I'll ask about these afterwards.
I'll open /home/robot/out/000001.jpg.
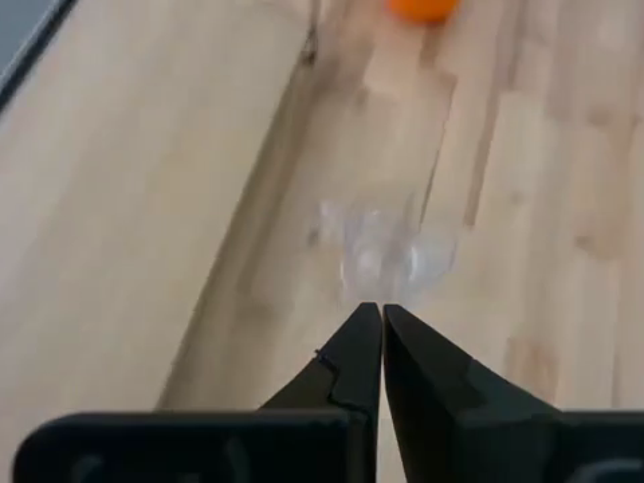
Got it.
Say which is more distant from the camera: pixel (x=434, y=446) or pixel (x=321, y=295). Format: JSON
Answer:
{"result": "pixel (x=321, y=295)"}
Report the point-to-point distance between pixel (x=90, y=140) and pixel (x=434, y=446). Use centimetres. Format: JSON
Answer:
{"result_cm": 34.8}
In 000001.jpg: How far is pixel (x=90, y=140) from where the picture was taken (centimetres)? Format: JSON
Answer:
{"result_cm": 33.5}
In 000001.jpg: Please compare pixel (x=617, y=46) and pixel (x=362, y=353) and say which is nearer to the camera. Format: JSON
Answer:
{"result": "pixel (x=362, y=353)"}
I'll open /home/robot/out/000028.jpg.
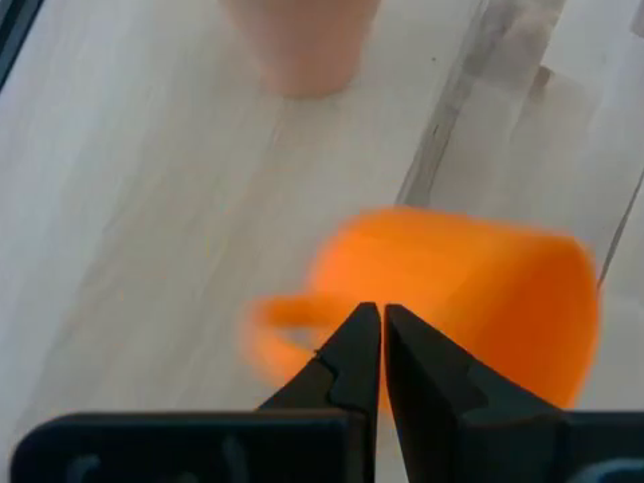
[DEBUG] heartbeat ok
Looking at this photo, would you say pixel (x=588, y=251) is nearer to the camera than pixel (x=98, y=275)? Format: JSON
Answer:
{"result": false}
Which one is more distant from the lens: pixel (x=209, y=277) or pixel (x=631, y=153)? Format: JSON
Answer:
{"result": "pixel (x=631, y=153)"}
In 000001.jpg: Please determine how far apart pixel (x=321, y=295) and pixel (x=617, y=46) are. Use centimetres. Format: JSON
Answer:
{"result_cm": 41.2}
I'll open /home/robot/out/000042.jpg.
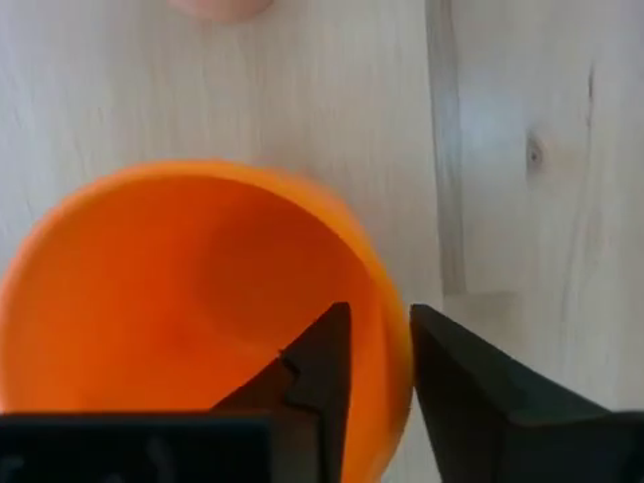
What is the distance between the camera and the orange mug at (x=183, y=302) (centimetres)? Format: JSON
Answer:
{"result_cm": 14.1}
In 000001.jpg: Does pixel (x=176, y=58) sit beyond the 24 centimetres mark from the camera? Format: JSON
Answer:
{"result": true}
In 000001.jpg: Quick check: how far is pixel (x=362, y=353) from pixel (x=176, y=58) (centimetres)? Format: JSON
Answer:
{"result_cm": 35.9}
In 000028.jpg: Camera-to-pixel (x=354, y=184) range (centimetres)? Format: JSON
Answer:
{"result_cm": 21.3}
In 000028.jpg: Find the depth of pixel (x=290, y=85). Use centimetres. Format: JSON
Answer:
{"result_cm": 19.8}
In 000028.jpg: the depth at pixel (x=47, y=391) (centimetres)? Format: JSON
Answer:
{"result_cm": 20.7}
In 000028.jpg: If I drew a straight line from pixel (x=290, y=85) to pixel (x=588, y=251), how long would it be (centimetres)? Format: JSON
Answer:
{"result_cm": 20.1}
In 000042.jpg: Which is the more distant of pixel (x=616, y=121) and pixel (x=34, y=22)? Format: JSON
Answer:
{"result": "pixel (x=616, y=121)"}
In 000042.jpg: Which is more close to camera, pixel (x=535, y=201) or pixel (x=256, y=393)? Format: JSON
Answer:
{"result": "pixel (x=256, y=393)"}
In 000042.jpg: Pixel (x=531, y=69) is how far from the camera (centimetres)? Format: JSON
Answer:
{"result_cm": 20.1}
